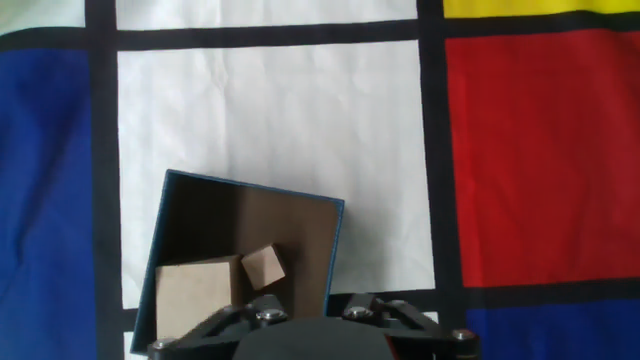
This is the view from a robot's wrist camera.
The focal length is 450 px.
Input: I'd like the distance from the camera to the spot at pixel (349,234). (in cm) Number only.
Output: 43.6
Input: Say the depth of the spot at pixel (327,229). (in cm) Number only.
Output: 43.4
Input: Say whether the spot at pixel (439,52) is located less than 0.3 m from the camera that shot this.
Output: No.
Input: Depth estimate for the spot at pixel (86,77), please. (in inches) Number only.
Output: 17.1
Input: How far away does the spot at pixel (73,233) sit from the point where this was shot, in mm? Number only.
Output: 426
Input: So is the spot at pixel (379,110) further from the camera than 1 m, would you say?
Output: No.
